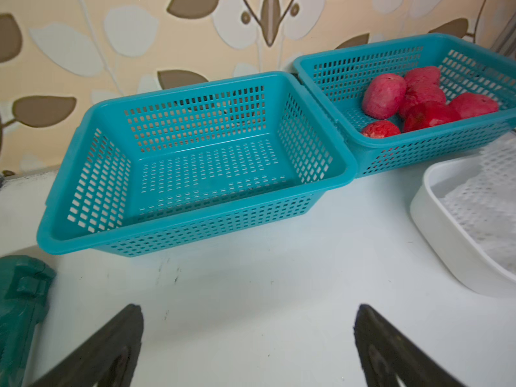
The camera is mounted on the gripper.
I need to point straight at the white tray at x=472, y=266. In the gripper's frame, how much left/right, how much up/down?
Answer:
24.8 cm to the right / 8.9 cm down
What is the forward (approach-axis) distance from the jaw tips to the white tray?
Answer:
11.5 cm
